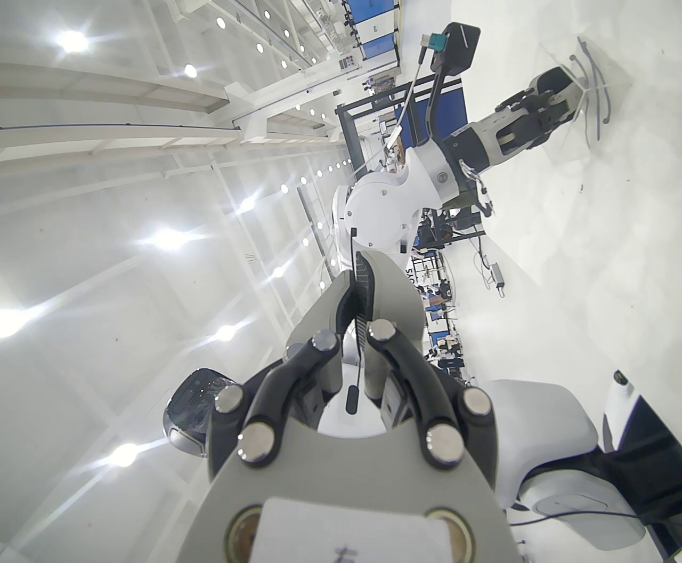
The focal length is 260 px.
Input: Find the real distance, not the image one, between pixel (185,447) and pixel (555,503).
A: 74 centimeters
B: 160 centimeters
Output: A: 74 centimeters
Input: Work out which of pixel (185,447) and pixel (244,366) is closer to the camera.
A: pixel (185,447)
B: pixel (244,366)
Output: A: pixel (185,447)
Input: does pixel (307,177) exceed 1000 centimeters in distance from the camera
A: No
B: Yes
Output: A: No
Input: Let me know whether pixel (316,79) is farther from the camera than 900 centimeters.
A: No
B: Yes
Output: A: No
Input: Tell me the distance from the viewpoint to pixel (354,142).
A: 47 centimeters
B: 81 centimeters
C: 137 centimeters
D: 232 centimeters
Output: C: 137 centimeters
